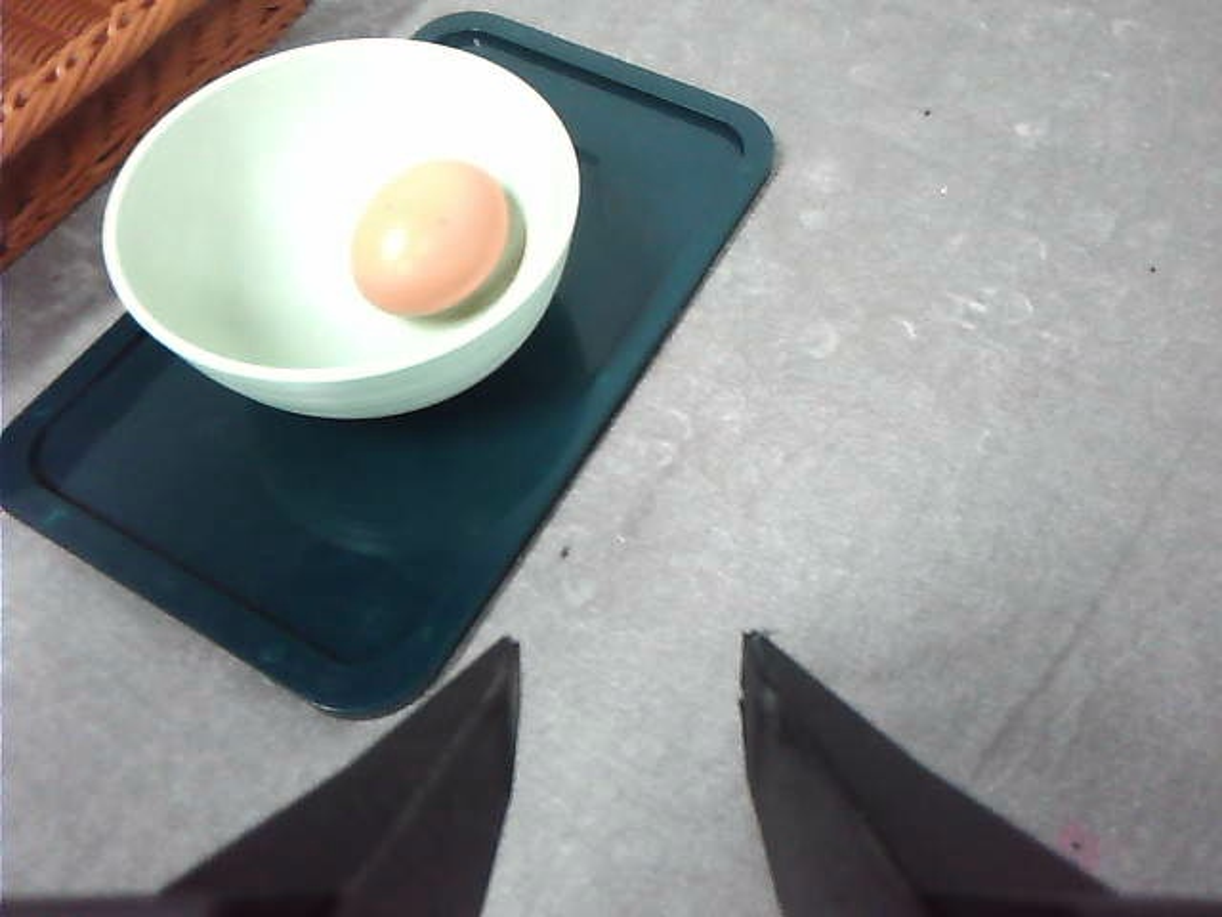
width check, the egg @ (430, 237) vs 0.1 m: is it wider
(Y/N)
N
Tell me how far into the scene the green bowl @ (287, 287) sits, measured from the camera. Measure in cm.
28.5 cm
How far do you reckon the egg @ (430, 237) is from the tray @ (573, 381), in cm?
6.3 cm
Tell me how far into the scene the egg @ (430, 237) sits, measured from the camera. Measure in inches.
10.4 in
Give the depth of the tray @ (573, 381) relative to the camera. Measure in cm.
28.6 cm
